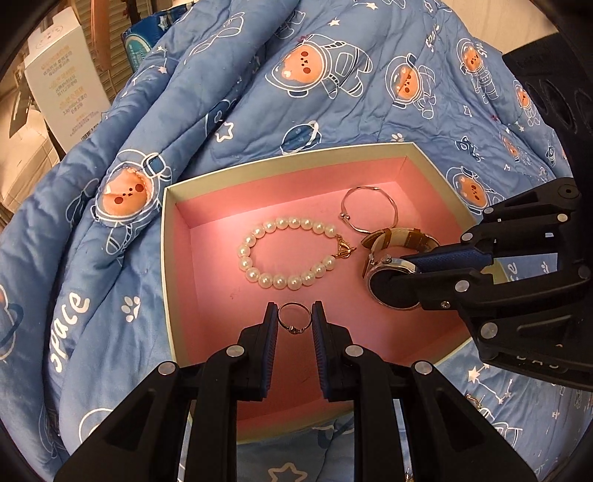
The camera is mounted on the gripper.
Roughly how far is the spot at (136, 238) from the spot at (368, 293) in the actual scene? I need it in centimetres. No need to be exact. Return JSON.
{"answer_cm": 19}

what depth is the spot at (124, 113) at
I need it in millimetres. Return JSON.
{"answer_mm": 139}

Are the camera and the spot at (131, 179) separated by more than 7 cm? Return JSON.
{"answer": true}

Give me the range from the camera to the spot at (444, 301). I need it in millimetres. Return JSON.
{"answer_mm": 89}

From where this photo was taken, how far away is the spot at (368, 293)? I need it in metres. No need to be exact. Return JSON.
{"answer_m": 0.15}

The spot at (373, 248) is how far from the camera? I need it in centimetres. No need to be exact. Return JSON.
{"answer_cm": 15}

